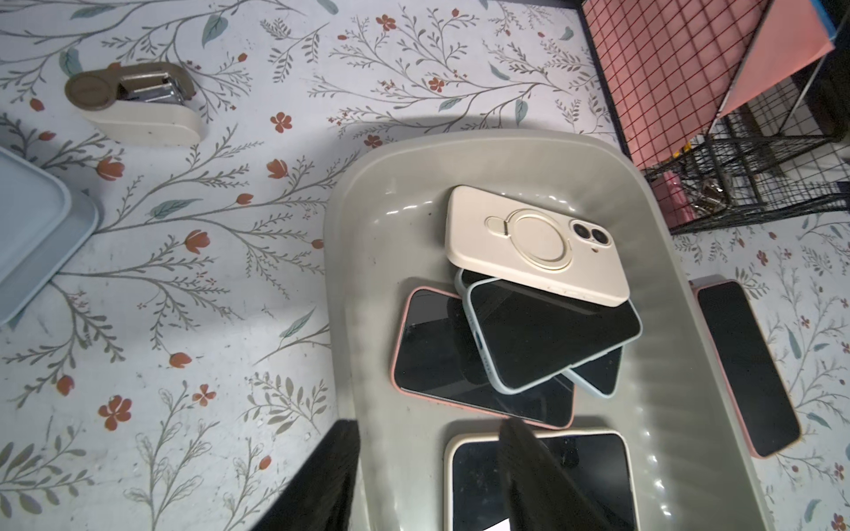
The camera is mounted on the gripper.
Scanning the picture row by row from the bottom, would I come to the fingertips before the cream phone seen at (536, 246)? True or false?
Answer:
true
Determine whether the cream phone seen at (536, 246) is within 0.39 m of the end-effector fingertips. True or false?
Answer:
true
